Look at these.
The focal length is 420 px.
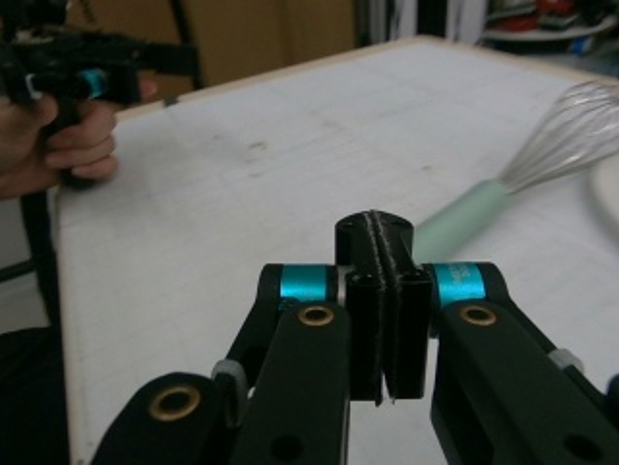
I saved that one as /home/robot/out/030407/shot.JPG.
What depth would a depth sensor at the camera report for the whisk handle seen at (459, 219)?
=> The camera sees the whisk handle seen at (459, 219) at a depth of 23.7 cm.
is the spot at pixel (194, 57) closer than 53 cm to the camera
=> Yes.
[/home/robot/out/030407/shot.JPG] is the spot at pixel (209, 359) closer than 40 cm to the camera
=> Yes.
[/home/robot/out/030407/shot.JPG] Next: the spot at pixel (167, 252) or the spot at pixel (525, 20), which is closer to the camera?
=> For the spot at pixel (167, 252) versus the spot at pixel (525, 20), closer to the camera is the spot at pixel (167, 252).
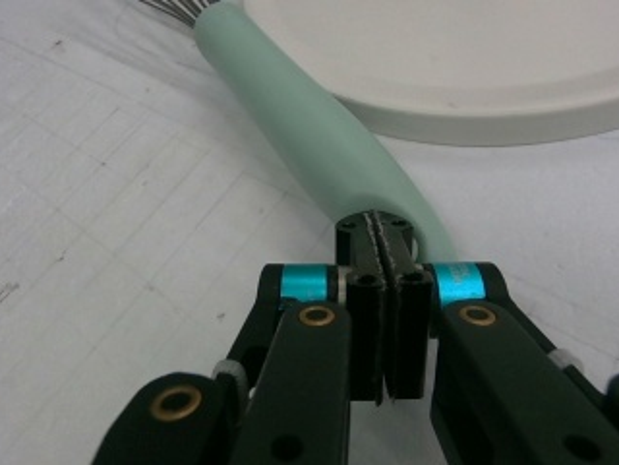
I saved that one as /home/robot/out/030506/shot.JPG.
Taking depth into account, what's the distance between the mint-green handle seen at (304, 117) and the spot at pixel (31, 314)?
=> A straight line from the mint-green handle seen at (304, 117) to the spot at pixel (31, 314) would be 10.9 cm long.
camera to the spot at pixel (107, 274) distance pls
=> Seen from the camera, the spot at pixel (107, 274) lies at a depth of 13.9 cm.
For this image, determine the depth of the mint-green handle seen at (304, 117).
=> Along the camera's viewing axis, the mint-green handle seen at (304, 117) is 11.1 cm out.
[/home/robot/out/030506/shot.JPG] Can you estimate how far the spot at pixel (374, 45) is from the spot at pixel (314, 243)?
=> In the real scene, the spot at pixel (314, 243) and the spot at pixel (374, 45) are separated by 7.2 cm, point to point.
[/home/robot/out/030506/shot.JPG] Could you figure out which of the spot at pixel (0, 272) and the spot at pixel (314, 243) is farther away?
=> From the camera's viewpoint, the farther of the spot at pixel (0, 272) and the spot at pixel (314, 243) is the spot at pixel (0, 272).
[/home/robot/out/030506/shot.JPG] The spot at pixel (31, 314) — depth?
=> Along the camera's viewing axis, the spot at pixel (31, 314) is 13.9 cm out.
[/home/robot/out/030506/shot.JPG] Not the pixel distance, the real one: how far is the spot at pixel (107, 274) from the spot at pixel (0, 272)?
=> The 3D distance between the spot at pixel (107, 274) and the spot at pixel (0, 272) comes to 4.6 cm.
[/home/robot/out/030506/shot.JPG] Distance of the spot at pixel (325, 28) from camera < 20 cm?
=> Yes.
